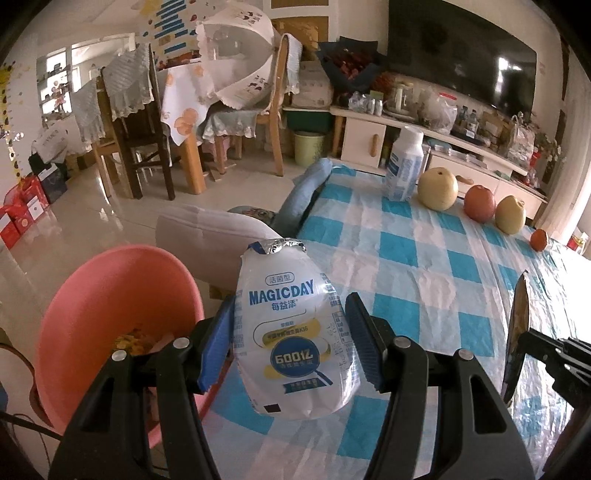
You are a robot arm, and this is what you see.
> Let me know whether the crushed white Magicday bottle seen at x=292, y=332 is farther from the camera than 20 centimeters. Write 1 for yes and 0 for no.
0
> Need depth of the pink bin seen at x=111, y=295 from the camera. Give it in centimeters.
20.7 centimeters, roughly.
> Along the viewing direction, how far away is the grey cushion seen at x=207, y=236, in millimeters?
The camera is 308 millimeters from the grey cushion seen at x=207, y=236.
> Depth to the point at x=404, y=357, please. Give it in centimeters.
It's roughly 6.3 centimeters from the lens.
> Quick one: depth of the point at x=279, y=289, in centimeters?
The camera is 10.5 centimeters from the point at x=279, y=289.
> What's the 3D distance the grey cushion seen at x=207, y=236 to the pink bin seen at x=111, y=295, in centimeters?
Best guess: 16.1 centimeters.
